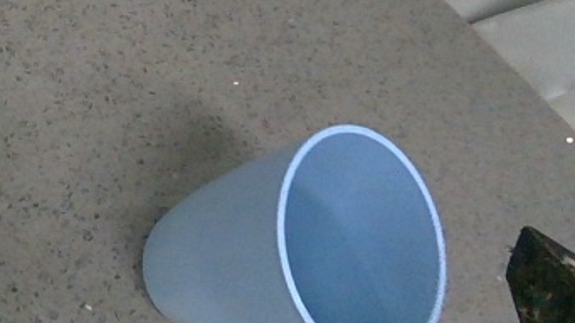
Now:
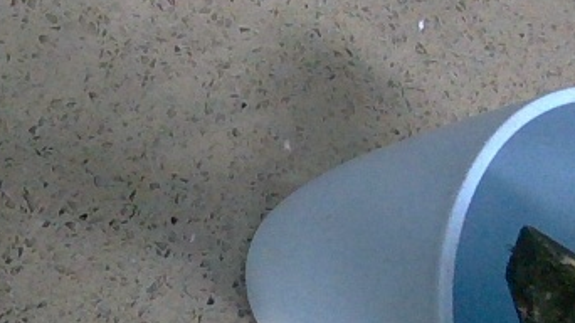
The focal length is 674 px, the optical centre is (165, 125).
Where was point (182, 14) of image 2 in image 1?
[112, 76]
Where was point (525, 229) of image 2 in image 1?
on the gripper
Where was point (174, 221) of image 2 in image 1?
[96, 216]
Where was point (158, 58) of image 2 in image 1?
[94, 103]
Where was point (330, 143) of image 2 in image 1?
[203, 178]
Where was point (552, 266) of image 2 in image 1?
on the gripper
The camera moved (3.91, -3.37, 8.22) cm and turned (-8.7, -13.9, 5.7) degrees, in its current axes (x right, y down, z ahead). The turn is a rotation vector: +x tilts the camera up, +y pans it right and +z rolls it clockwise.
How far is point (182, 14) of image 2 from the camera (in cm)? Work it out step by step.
Same point in image 1: (112, 76)
Lens distortion: small
Corrected for the turn = (112, 76) rotated by (8.7, 13.9, -5.7) degrees = (267, -33)
Shift in x = 267 - 182 = 85 px
Pixels from centre = 267 - 165 = 102 px
Depth = (focal length * move right - pixels from centre * move ahead) / shift = (674 * 3.91 - 102 * 8.22) / 85 = (2635.34 - 838.44) / 85 = 1796.9 / 85 = 21.1 cm
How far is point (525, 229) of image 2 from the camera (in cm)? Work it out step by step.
Same point in image 1: it moves with the camera, so can't triangulate
Depth by eye ≈ 10.1 cm
